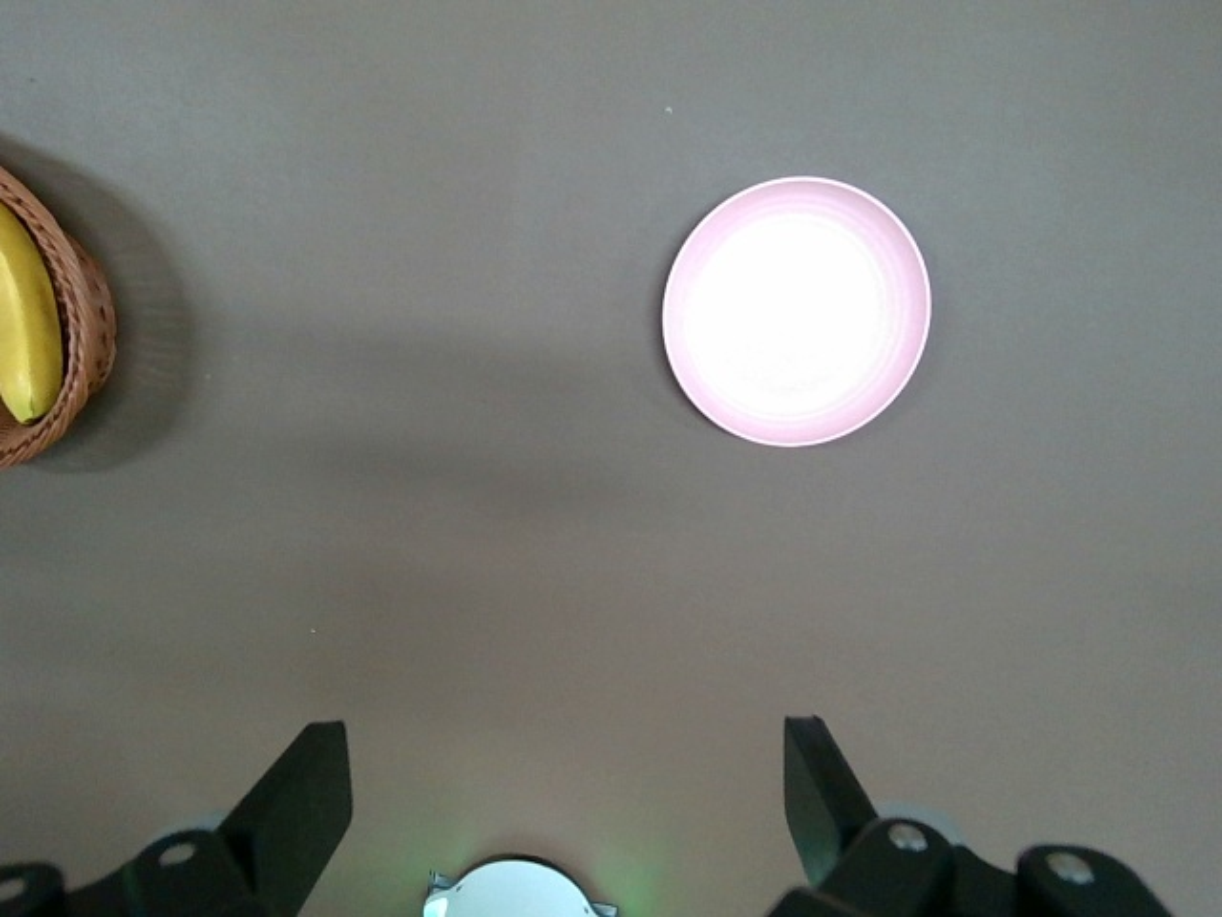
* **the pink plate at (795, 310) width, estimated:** 19.8 cm
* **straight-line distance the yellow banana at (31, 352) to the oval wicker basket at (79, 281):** 7.3 cm
